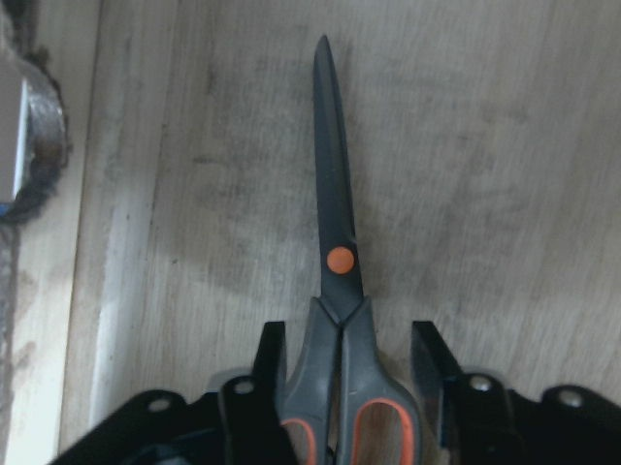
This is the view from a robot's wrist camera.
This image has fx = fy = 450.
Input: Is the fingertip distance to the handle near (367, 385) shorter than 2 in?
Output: yes
